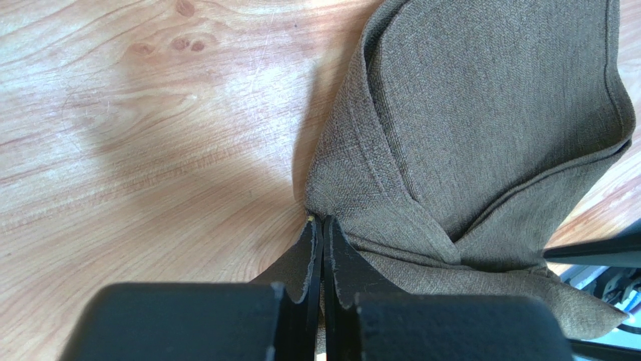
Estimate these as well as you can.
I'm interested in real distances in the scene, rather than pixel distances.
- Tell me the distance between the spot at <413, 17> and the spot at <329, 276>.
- 4.6 inches
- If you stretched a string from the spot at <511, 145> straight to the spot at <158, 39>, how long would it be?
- 7.7 inches
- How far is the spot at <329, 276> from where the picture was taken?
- 3.2 inches
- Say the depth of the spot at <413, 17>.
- 5.5 inches
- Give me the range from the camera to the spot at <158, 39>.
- 4.0 inches
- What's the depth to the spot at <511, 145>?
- 7.9 inches
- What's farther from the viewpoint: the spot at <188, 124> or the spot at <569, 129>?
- the spot at <569, 129>
